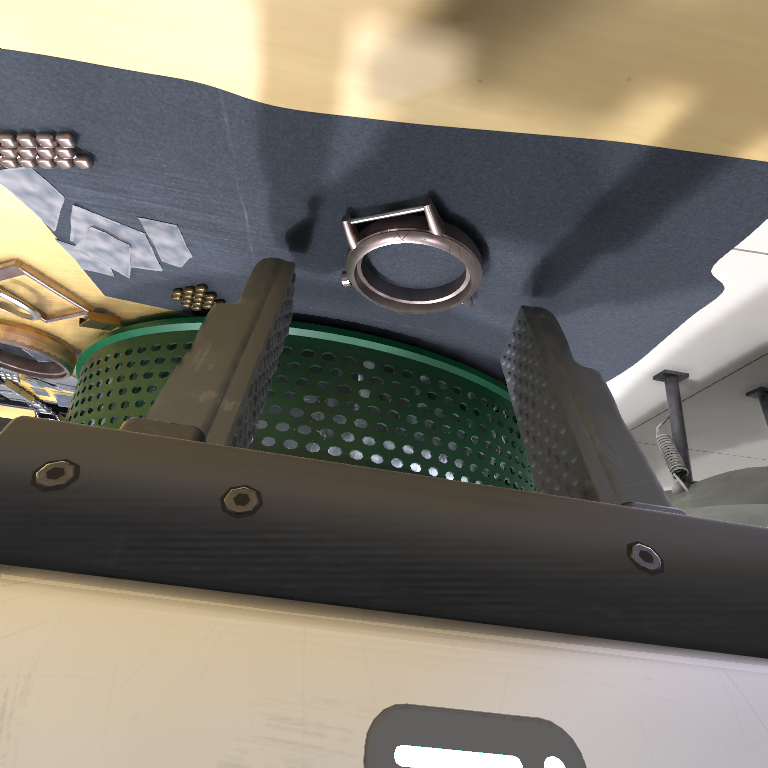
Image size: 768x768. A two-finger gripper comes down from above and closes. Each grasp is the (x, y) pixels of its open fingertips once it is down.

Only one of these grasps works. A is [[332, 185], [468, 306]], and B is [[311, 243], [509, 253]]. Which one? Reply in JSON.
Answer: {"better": "B", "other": "slips"}

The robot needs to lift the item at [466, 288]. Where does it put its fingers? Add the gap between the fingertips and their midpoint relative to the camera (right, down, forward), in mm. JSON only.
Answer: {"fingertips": [[301, 243], [519, 265]], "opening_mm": 62, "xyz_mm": [7, -37, 145]}

